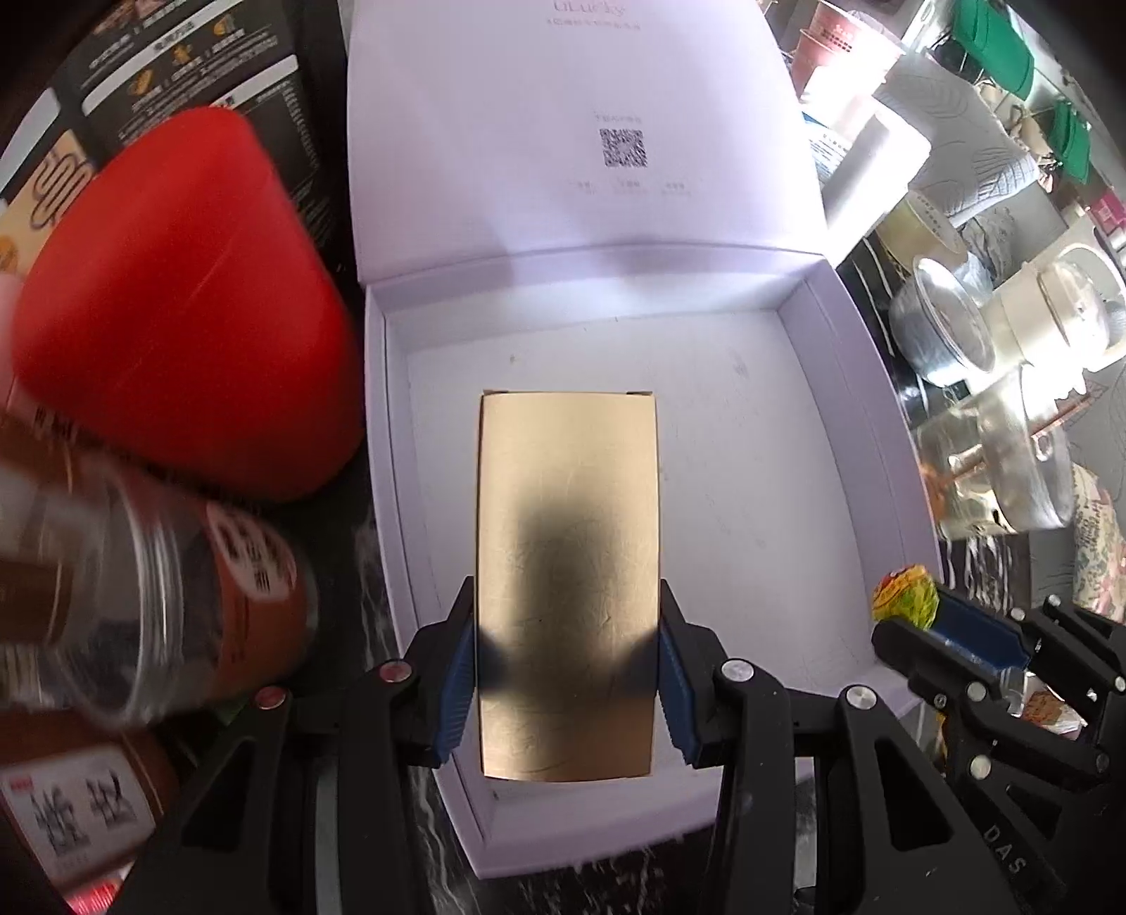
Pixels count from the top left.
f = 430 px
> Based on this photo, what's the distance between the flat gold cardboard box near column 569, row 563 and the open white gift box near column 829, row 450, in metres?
0.183 metres
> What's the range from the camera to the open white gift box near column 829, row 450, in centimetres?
20.5 centimetres
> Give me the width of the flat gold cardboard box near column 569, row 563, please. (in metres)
0.044 metres
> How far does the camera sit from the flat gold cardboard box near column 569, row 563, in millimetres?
99 millimetres
